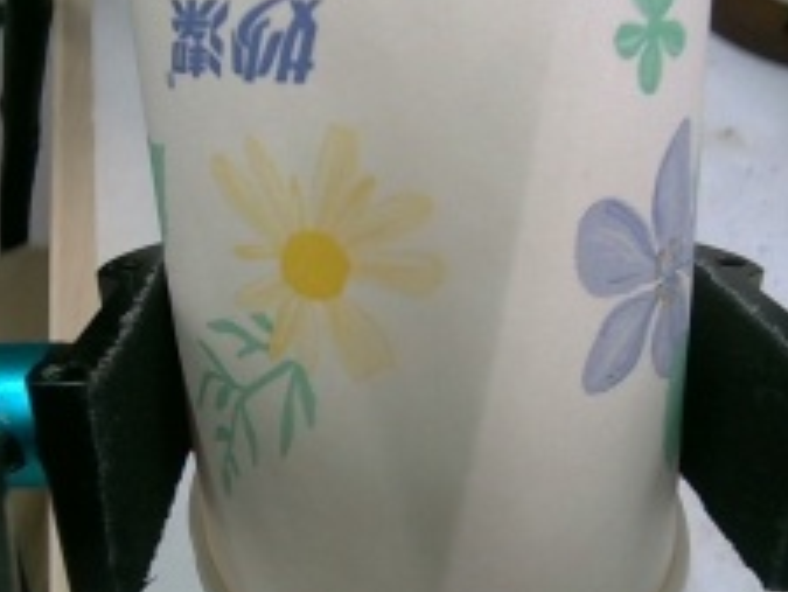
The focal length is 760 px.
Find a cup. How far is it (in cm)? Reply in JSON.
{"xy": [418, 78], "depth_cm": 6.7}
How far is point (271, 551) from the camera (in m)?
0.088
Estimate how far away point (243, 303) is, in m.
0.079
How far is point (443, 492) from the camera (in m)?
0.078
